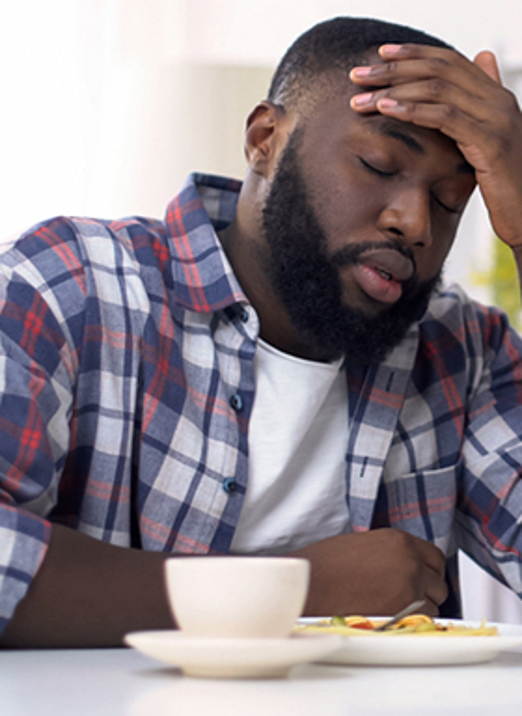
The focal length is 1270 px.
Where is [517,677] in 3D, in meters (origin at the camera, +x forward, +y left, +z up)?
(0.73, -0.15, -0.18)

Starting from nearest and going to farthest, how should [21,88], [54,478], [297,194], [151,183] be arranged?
[54,478] < [297,194] < [151,183] < [21,88]

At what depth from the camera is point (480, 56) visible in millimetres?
1253

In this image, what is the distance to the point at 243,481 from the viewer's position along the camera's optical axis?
1.17m

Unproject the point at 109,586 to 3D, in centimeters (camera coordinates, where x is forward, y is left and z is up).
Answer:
(88, 10, -16)

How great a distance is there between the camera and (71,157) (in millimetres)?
2987

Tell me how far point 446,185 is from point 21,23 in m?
1.95

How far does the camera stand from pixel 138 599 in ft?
2.90

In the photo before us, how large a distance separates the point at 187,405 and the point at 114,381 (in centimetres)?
7

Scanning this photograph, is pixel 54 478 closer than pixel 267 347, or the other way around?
pixel 54 478

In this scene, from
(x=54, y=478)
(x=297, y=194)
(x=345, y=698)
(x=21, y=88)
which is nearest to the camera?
(x=345, y=698)

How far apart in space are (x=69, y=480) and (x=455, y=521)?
18.1 inches

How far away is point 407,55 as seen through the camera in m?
1.17

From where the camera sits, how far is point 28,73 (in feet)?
9.55

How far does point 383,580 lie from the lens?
0.95 meters

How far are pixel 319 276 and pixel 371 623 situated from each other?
465 millimetres

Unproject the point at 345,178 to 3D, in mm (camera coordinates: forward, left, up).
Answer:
(1216, -81, 173)

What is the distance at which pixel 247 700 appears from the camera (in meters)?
0.60

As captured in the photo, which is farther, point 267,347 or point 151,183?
point 151,183

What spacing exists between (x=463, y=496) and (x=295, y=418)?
0.24m

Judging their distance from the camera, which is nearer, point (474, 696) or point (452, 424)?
point (474, 696)

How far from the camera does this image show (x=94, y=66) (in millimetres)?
3147

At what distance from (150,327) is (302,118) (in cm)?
29
